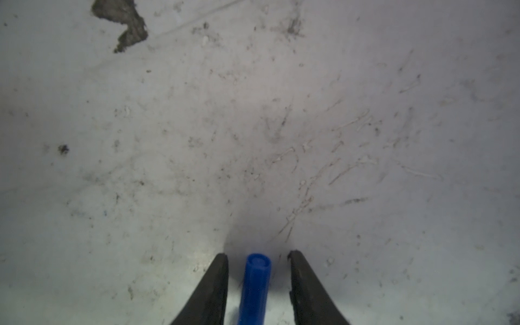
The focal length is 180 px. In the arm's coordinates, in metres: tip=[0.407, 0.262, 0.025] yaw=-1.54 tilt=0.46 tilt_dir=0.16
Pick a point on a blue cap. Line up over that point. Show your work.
Blue cap: at (254, 284)
Spot straight below the gripper: (257, 262)
Gap right in the image ~ -0.001 m
Gap up in the image ~ -0.006 m
Image right, in the arm's axes = (cos(yaw), sin(yaw)) = (cos(-1.54), sin(-1.54)) = (0.031, -1.000)
Image up, in the arm's axes = (-sin(yaw), cos(yaw)) = (1.000, 0.031)
Move = gap right * image right + gap up * image up = -0.001 * (0.031, -1.000) + (-0.006) * (1.000, 0.031) = (-0.006, 0.001) m
Goal = tip + move = (0.407, 0.262) + (-0.006, 0.001) = (0.401, 0.263) m
Distance to move = sqrt((-0.006)**2 + 0.001**2) = 0.006 m
Lined up already (within 0.02 m)? 0.006 < 0.02, so yes
